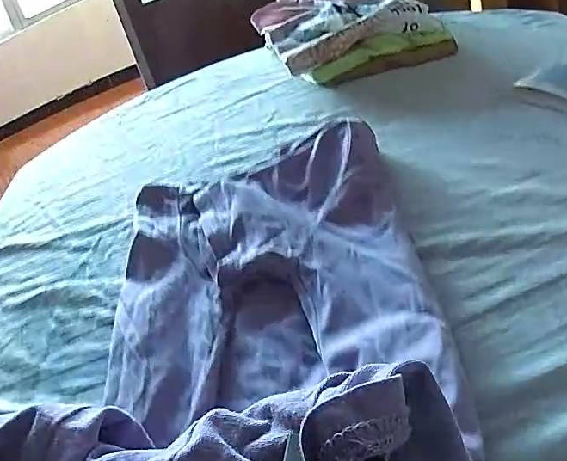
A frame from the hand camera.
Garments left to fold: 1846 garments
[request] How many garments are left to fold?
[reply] 1846 garments
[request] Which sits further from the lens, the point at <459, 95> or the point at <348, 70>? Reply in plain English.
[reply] The point at <348, 70> is deeper.
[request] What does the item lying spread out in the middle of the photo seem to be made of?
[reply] It seems to be made of soft woven or knitted fabric.
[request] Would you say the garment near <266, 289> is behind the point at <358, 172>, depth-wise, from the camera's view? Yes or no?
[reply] No
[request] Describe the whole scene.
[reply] Purple clothing is laid out on a wrinkled sheet, with more purple cloth bunched up in the foreground. A small stack of folded cloth items sits near the far edge. A reddish-brown floor and a pale wall can be seen at the upper left.
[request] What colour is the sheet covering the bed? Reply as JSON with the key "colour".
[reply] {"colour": "light blue-green"}
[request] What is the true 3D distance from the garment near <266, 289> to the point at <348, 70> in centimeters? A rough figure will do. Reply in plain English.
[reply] Best guess: 38 centimeters.
